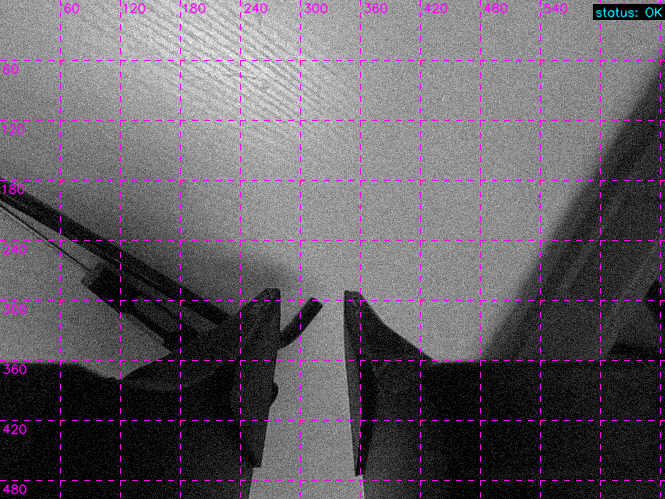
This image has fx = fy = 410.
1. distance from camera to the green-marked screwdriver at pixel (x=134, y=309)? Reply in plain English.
The depth of the green-marked screwdriver at pixel (x=134, y=309) is 16.0 cm.
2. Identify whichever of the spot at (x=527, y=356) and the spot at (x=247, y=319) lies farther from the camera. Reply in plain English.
Checking the spot at (x=527, y=356) against the spot at (x=247, y=319), the farther from the camera turns out to be the spot at (x=527, y=356).
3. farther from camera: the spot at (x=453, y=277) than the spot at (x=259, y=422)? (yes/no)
Yes
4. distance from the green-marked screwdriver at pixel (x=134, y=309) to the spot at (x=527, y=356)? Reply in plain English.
Taking depth into account, the green-marked screwdriver at pixel (x=134, y=309) and the spot at (x=527, y=356) are 20.4 cm apart.
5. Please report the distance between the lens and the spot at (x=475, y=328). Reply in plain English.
The spot at (x=475, y=328) is at a depth of 24.6 cm.
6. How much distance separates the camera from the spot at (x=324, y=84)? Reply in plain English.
Relative to the camera, the spot at (x=324, y=84) sits at a depth of 17.2 cm.
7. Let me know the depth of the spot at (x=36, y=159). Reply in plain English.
The depth at the spot at (x=36, y=159) is 14.2 cm.
